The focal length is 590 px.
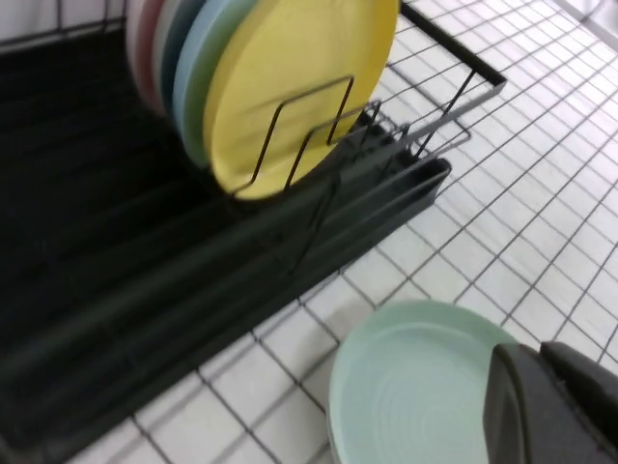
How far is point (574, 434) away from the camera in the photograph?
81 mm

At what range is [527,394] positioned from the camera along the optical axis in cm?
9.2

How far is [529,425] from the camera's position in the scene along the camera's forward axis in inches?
3.32

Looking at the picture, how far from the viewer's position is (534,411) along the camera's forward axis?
88mm

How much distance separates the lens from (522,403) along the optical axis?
91 mm

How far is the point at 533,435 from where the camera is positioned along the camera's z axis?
8.2 cm

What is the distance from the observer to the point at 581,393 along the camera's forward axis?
95 millimetres

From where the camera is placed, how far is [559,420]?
85 mm
